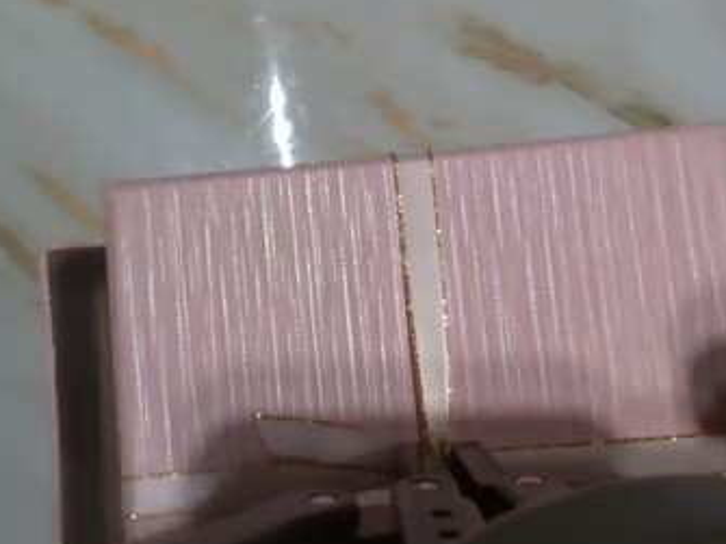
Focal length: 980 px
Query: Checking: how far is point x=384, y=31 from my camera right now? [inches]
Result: around 13.8 inches
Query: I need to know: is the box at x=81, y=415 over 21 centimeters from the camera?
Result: yes
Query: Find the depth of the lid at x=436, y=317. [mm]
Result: around 175 millimeters
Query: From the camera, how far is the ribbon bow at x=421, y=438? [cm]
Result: around 17.3 centimeters
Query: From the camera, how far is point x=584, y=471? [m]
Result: around 0.173 meters
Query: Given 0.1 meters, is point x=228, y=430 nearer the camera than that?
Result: no
